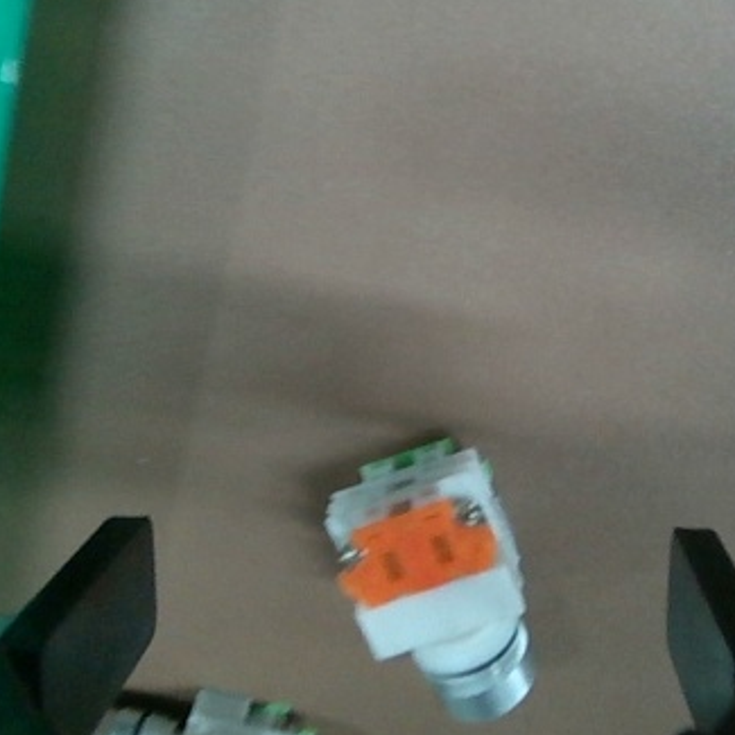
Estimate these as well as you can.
Forward gap along the gripper's pointing direction between gripper tips and the white-grey button at 426,566?
=> 0.028 m
Tell me the sideways distance I'd have to cover to line up with the white-grey button at 426,566.
=> 0.001 m right
